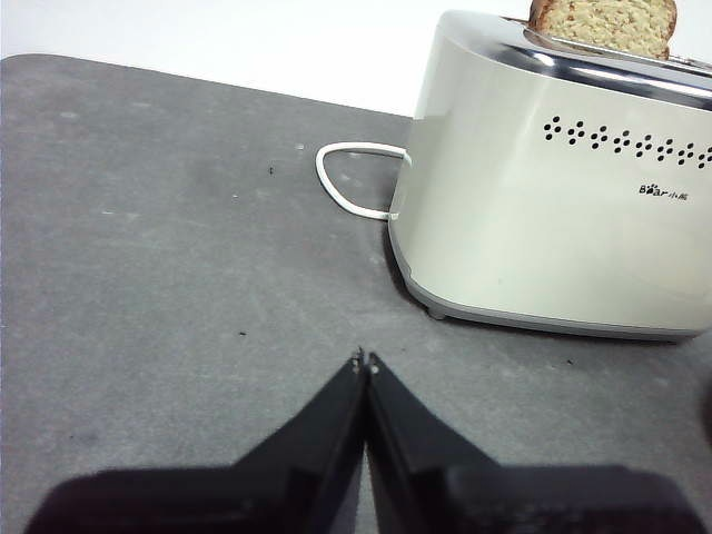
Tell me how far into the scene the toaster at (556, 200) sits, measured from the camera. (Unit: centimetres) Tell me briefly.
Seen from the camera, the toaster at (556, 200) lies at a depth of 29.4 cm.
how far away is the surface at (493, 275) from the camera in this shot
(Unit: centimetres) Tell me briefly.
Along the camera's viewing axis, the surface at (493, 275) is 32.2 cm out.
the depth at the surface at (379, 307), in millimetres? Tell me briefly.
The distance from the camera to the surface at (379, 307) is 358 mm.
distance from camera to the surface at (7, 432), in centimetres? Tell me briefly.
The range from the camera to the surface at (7, 432) is 23.1 cm.
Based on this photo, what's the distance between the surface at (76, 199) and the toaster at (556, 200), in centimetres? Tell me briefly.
The Euclidean distance from the surface at (76, 199) to the toaster at (556, 200) measures 35.7 cm.
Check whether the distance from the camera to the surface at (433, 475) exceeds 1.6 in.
yes
